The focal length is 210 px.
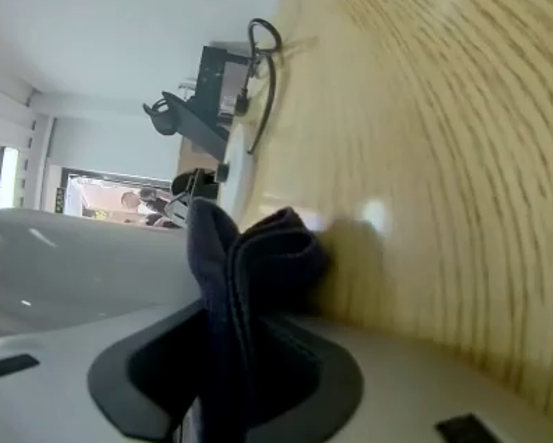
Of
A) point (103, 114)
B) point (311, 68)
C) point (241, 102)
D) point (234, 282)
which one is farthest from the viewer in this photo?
point (103, 114)

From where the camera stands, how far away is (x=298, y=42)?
13.4cm

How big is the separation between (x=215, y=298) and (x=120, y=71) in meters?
1.883

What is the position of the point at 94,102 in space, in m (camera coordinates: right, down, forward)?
(-1.805, -1.182, 1.390)

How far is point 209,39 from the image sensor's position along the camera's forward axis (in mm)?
861

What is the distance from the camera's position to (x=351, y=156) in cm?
8.5

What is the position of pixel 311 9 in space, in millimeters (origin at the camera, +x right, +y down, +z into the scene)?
(35, -154, 112)

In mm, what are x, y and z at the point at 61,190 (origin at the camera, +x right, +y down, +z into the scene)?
(-2613, -308, 1734)

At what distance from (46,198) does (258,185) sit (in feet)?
9.752

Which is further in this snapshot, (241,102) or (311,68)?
(241,102)

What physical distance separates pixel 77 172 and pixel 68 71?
140.5 centimetres

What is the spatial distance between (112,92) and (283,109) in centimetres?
220.2

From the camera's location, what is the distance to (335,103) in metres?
0.096

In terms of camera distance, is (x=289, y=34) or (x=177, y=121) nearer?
(x=289, y=34)

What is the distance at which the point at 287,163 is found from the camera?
0.143m

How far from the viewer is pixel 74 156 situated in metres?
1.665

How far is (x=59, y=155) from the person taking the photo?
1.580m

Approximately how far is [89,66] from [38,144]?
57.07 inches

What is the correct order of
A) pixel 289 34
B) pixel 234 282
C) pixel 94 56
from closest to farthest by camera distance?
pixel 234 282, pixel 289 34, pixel 94 56

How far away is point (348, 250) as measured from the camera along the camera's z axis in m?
0.084

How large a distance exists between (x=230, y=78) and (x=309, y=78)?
142.2cm

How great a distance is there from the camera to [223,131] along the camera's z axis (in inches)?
34.18

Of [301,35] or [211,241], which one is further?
[301,35]
